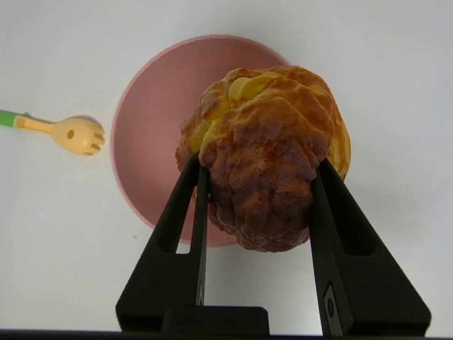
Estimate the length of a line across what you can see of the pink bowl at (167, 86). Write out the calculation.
True span ≈ 13.5 cm
Edges: (119, 182), (236, 37)
Span in pixels = sqrt((236 - 119)^2 + (182 - 37)^2) = 186 px
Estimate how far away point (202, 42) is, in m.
0.227
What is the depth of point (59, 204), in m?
0.319
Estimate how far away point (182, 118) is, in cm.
28.4
